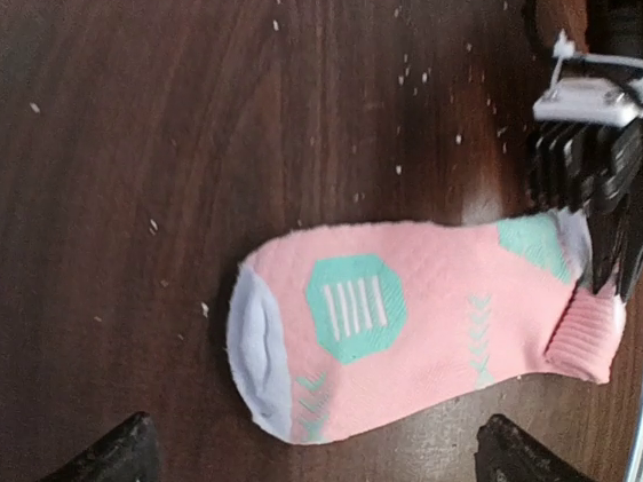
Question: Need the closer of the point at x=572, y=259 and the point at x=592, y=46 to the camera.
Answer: point at x=592, y=46

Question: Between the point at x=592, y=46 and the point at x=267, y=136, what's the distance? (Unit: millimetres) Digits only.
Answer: 179

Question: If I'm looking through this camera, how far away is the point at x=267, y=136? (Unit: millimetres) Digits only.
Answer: 188

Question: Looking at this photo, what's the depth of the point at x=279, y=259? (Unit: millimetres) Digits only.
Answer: 167

